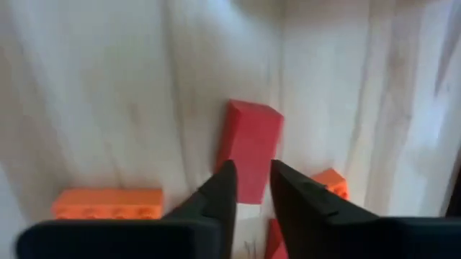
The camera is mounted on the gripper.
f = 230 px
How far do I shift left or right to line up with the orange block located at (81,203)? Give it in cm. Looks like 10.2 centimetres to the left.
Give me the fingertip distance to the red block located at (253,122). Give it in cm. 3.3 centimetres from the fingertips.
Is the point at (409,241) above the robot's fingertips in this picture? No.
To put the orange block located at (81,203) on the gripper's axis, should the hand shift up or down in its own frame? Shift down.
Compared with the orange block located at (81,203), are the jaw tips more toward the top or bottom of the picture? The jaw tips are closer to the top edge than the orange block located at (81,203).
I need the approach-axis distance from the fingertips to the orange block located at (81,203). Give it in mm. Still 19 millimetres.
